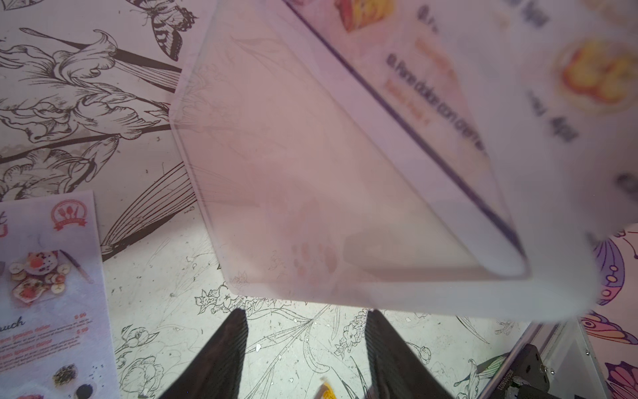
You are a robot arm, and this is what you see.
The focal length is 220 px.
Where does the pale Special Menu @ [56, 344] sit laterally compared with the fingertips? Answer in cm.
Around 17.9 centimetres to the left.

What is the depth gap between the gripper fingertips and the pale Special Menu @ [56, 344], along the approach direction only? Answer in cm.
Approx. 3.4 centimetres.

My hand camera: how far up or down to the pale Special Menu @ [56, 344] from my aim? Answer in cm.
Around 7.2 centimetres down, I think.

